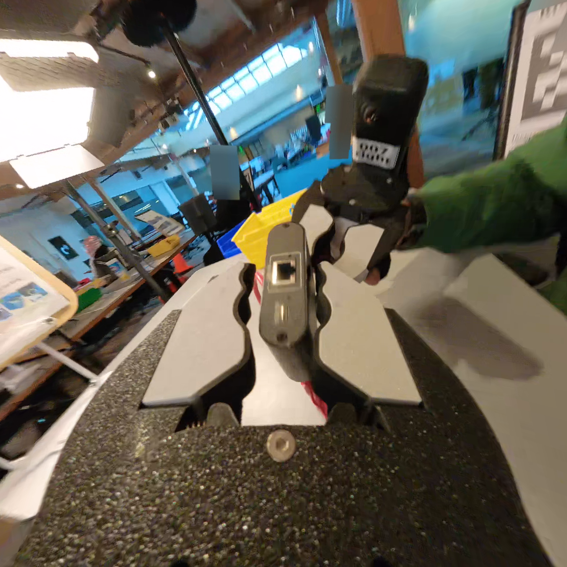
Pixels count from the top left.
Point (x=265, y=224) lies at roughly 0.76 meters from the camera.
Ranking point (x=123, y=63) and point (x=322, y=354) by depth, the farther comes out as point (x=123, y=63).
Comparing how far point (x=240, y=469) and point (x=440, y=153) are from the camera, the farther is point (x=440, y=153).
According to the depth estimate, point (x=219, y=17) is 4.19 meters from the camera.
